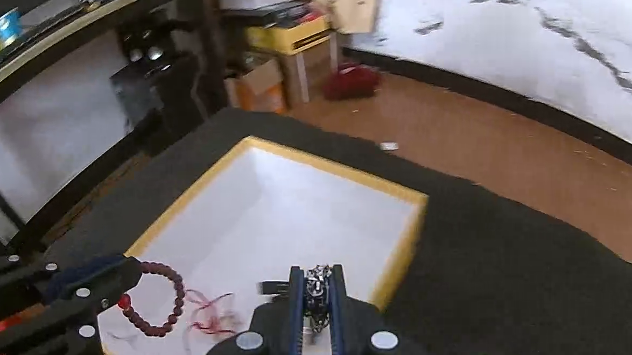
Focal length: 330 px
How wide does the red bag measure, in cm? 26.4 centimetres.
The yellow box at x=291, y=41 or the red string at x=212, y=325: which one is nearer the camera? The red string.
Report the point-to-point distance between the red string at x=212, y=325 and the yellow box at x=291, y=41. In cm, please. 115.7 centimetres.
